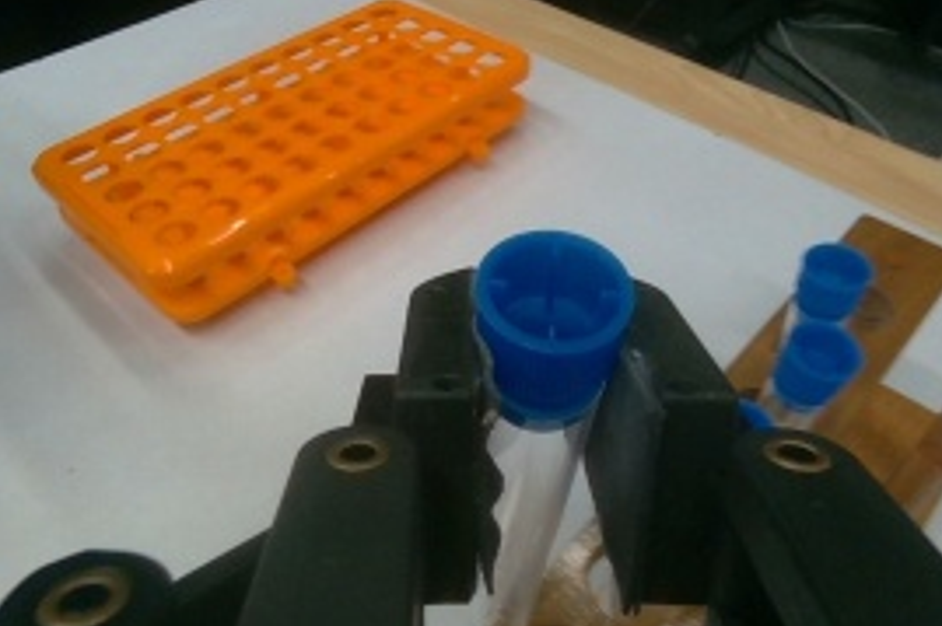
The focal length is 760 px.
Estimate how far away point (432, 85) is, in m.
0.410
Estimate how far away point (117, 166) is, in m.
0.362
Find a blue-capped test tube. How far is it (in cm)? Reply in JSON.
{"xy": [555, 288], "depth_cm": 9.4}
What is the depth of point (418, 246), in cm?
38.7
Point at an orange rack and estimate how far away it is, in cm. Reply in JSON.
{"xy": [225, 180], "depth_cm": 35.2}
